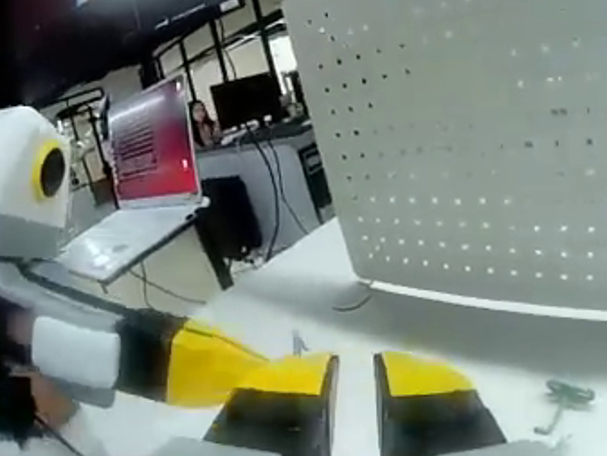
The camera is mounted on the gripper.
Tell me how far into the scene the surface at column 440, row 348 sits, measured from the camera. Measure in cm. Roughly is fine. Roughly 35 centimeters.
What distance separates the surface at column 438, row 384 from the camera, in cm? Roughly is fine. Roughly 9 centimeters.
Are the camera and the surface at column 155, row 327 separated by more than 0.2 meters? No.
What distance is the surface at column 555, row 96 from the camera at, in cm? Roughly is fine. Roughly 23 centimeters.
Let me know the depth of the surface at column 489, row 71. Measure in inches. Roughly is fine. Roughly 10 inches.
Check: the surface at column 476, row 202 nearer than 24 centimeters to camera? No.
